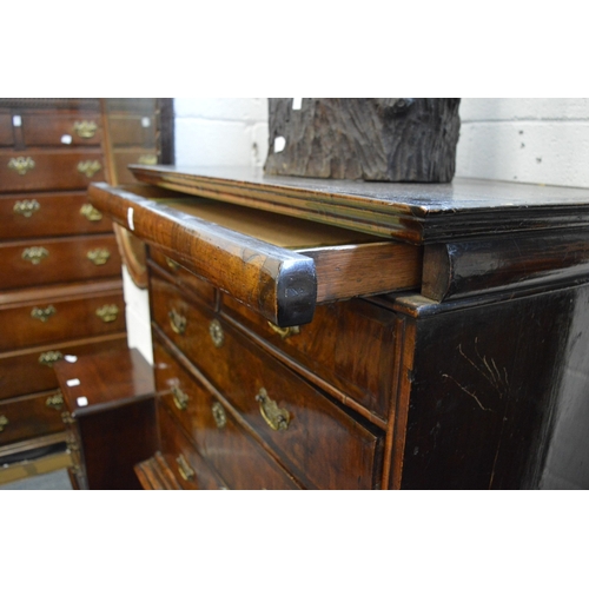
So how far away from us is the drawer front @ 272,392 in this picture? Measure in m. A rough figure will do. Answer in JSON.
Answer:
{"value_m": 1.5}
